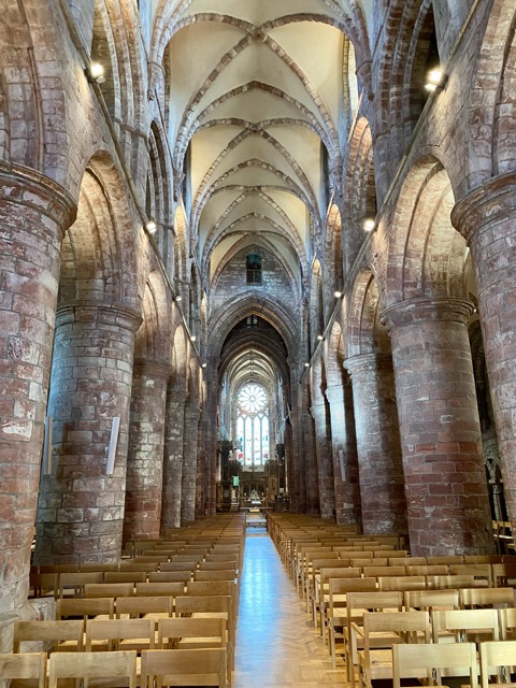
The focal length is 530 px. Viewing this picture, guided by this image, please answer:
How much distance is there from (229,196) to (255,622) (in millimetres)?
20551

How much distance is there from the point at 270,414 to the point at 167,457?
39239 mm

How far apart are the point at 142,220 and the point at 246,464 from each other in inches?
1813

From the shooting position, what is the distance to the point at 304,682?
15.7 ft

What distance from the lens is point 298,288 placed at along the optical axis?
28375mm

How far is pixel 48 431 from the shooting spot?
7648 millimetres

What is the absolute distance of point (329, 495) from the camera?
68.7 feet

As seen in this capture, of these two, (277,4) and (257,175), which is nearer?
(277,4)

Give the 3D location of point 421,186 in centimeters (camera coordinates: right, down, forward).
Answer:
(295, -283, 945)

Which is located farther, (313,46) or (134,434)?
(313,46)

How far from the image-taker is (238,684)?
4770mm

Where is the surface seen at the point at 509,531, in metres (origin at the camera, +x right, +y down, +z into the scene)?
(7.33, 5.48, 15.37)

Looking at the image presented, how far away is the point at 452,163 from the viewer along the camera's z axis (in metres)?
7.29

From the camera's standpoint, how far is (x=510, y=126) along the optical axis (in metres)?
6.36

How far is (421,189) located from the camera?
31.1ft

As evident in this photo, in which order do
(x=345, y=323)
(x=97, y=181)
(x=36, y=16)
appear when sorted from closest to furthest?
(x=36, y=16) < (x=97, y=181) < (x=345, y=323)

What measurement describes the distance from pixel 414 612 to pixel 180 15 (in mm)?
14921

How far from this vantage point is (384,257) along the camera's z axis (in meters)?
10.7

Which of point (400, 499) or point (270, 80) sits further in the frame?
point (270, 80)

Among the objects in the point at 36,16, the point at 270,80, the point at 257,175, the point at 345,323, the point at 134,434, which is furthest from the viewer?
the point at 257,175

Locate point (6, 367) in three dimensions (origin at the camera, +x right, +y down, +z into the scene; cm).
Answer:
(-248, 23, 520)

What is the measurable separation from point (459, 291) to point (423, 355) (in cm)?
138

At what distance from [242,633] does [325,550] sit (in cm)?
238
